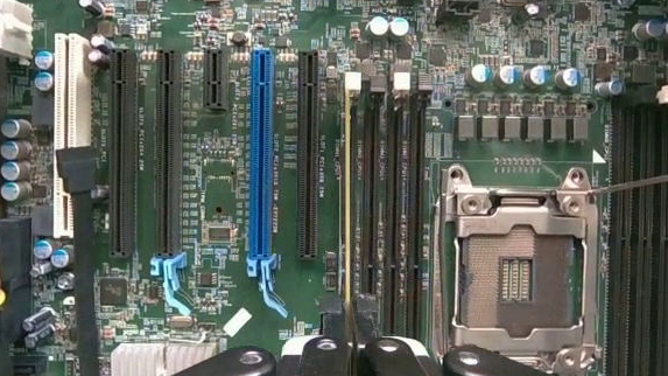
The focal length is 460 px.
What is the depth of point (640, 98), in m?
0.190
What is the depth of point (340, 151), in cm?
20.6
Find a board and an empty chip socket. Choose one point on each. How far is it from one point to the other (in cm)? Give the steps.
Board: pixel (219, 187), depth ~ 20.6 cm
Empty chip socket: pixel (518, 262), depth ~ 20.7 cm
Offset across the image ~ 13.9 cm
Depth offset = 20.7 - 20.6 = 0.1 cm
Total distance = sqrt(offset across the image**2 + depth offset**2) = sqrt(13.9**2 + 0.1**2) = 13.9 cm
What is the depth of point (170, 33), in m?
0.205
